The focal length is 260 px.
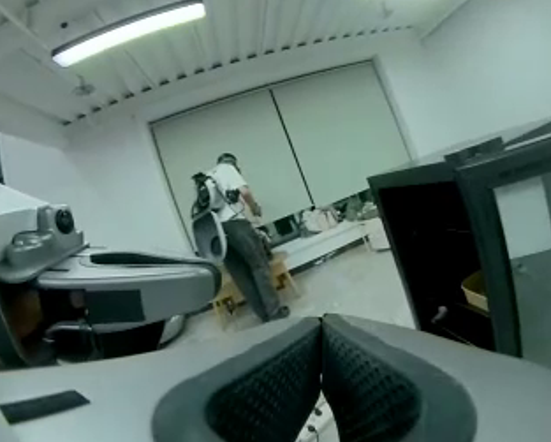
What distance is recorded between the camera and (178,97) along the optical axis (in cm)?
344.0

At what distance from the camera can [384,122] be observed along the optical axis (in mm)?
3706

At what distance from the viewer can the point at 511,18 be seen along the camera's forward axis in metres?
1.849

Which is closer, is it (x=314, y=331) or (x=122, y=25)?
(x=314, y=331)

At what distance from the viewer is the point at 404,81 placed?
11.475 feet

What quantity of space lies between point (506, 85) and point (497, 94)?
198mm

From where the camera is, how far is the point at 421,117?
355.9 cm

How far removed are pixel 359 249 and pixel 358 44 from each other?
3.113 metres

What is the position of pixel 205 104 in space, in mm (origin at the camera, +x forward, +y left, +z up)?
(3631, 1056, 1635)

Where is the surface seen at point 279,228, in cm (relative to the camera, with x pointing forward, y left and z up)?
(405.2, -4.9, -10.8)

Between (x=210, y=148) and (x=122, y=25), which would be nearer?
(x=122, y=25)

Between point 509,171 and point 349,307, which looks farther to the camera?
point 349,307

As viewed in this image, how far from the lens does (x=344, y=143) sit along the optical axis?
3.754m

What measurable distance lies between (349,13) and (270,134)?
2.007 metres

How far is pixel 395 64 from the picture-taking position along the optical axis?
346.4cm

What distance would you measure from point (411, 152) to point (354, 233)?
1.596 metres

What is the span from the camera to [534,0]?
1466 millimetres
